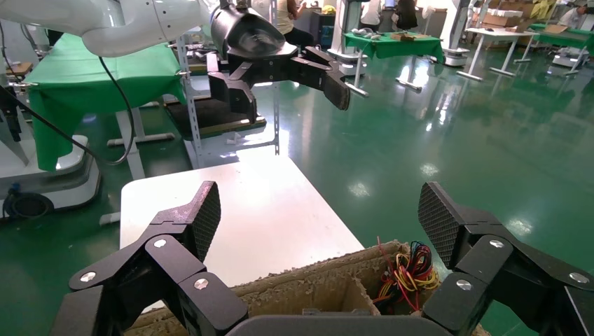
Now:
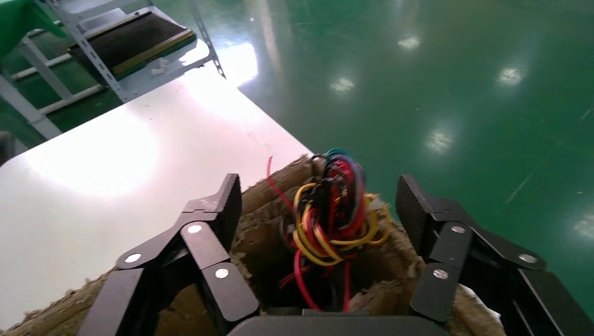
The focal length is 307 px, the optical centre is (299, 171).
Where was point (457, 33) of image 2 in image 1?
[473, 176]
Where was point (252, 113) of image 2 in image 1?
[318, 200]
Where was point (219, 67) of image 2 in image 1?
[277, 152]
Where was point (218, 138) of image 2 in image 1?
[291, 211]
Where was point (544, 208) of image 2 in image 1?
out of view
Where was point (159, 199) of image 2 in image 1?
[243, 243]
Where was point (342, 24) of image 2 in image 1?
[379, 143]
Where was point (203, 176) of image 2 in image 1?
[278, 236]
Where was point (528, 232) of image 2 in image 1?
out of view
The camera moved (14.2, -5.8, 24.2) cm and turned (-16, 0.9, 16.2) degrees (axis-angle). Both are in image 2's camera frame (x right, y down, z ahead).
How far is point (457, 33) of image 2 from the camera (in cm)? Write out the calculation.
Match in image 1: (473, 176)
Lens distortion: small
Without the rotation = (473, 176) rotated by (16, -0.9, -16.2) degrees = (458, 38)
Disparity in y = 38 - 33 = 5 px, too small to triangulate
Depth by eye ~ 199.9 cm
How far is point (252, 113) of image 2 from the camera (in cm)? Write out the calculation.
Match in image 1: (318, 200)
Lens distortion: small
Without the rotation = (318, 200) rotated by (16, -0.9, -16.2) degrees = (309, 109)
Disparity in x = 309 - 252 = 57 px
Pixels from centre = 309 - 299 = 10 px
Depth = (focal length * move right - pixels from centre * move ahead) / disparity = (307 * 14.2 - 10 * 24.2) / 57 = (4359.4 - 242) / 57 = 4117.4 / 57 = 72.2 cm
